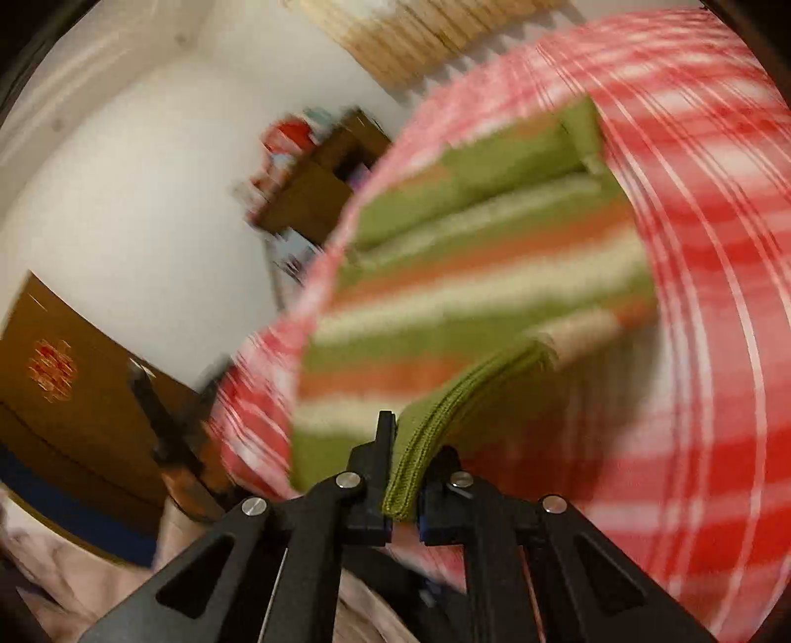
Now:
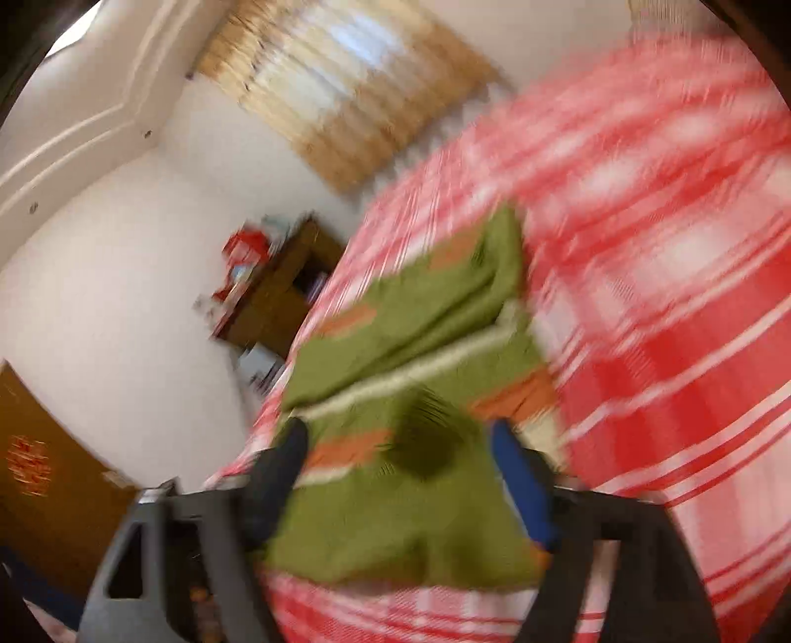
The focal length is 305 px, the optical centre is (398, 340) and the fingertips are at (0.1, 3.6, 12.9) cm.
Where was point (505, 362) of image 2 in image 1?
[592, 200]
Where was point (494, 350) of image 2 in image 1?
[582, 192]
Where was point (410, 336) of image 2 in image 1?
[491, 183]
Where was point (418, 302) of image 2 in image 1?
[501, 160]
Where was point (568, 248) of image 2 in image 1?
[642, 135]
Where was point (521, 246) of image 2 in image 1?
[601, 128]
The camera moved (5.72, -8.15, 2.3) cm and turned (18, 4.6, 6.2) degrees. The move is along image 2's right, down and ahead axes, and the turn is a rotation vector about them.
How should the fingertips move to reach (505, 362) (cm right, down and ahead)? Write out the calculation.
Match in image 1: (592, 200)
Lens distortion: too large to triangulate
Estimated depth ≈ 21.3 cm
Right of the camera ≈ 7.8 cm
Down from the camera ≈ 1.7 cm
From the fingertips = (right, down, depth) - fingertips = (7.8, 1.7, 21.3) - (0.1, 3.6, 12.9) = (7.7, -1.9, 8.4) cm
Between the fingers? no
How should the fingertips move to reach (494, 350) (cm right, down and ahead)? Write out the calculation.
Match in image 1: (582, 192)
Lens distortion: too large to triangulate
Estimated depth ≈ 22.7 cm
Right of the camera ≈ 7.4 cm
Down from the camera ≈ 0.8 cm
From the fingertips = (right, down, depth) - fingertips = (7.4, 0.8, 22.7) - (0.1, 3.6, 12.9) = (7.3, -2.8, 9.8) cm
Between the fingers? no
